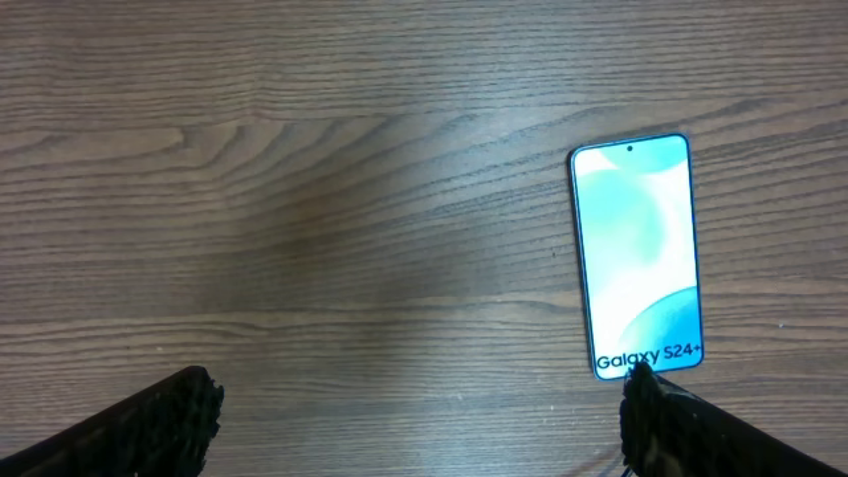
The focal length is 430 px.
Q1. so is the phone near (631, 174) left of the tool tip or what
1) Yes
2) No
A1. 2) No

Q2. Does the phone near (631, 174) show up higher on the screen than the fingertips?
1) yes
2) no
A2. 1) yes

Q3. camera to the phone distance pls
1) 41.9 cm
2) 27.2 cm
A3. 2) 27.2 cm

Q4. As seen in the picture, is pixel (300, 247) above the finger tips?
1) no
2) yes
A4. 2) yes

